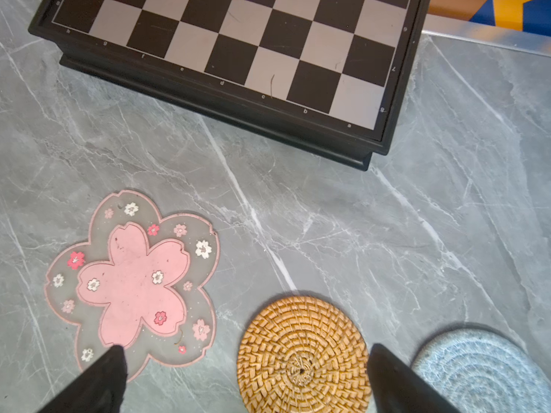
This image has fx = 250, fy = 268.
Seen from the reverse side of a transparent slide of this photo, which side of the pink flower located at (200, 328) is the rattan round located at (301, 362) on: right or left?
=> left
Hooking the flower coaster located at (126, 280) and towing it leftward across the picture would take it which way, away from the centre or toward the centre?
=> away from the centre
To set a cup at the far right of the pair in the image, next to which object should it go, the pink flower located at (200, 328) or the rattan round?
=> the rattan round
